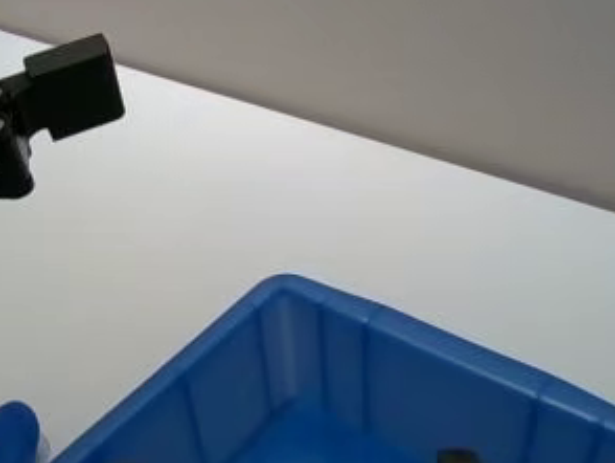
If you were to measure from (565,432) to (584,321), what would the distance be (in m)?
0.146

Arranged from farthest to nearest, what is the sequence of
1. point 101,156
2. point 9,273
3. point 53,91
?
point 101,156, point 9,273, point 53,91

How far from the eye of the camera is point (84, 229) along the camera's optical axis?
20.77 inches

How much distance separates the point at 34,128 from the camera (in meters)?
0.179

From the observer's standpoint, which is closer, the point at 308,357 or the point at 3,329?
the point at 308,357

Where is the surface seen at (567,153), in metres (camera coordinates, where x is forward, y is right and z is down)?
(0.520, 0.160, -0.047)

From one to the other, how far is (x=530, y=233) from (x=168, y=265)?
0.712 feet

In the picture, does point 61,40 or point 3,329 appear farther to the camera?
point 61,40

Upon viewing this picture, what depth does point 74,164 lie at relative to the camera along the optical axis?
23.19 inches

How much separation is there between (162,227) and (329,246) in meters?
0.110

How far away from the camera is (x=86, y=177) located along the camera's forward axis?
22.68 inches

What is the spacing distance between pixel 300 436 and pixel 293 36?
0.323 meters

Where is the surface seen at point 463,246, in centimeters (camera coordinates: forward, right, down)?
(49.0, 9.1, 0.9)

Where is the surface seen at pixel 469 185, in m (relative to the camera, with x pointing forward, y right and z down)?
(0.538, 0.103, -0.029)

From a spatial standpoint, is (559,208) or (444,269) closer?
(444,269)

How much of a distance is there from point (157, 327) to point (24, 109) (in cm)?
28.8

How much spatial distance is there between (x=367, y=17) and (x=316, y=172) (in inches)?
4.21

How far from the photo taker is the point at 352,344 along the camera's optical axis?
35.0cm

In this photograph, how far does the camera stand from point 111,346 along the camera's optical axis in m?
0.442

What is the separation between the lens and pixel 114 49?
70.9 cm

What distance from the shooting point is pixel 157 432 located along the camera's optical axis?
12.49 inches

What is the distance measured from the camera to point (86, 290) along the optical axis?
48.0 cm

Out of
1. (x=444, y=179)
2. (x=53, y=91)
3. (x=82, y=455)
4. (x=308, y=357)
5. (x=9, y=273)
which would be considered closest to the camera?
(x=53, y=91)
